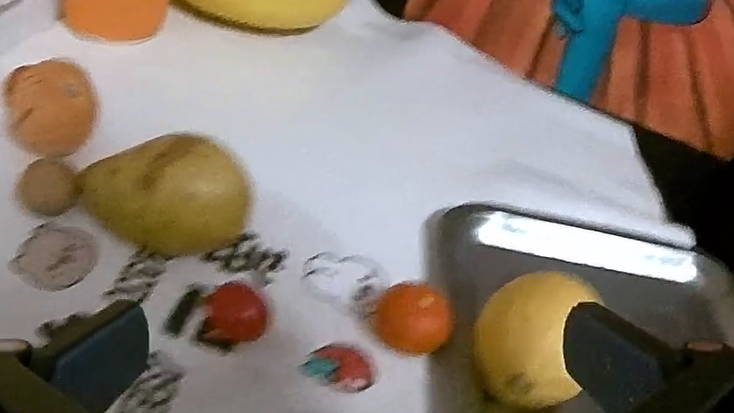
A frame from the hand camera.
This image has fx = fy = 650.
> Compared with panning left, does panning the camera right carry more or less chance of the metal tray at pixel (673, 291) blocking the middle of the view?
More.
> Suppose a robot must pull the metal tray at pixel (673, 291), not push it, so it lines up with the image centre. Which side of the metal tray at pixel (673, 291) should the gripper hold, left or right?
Left.
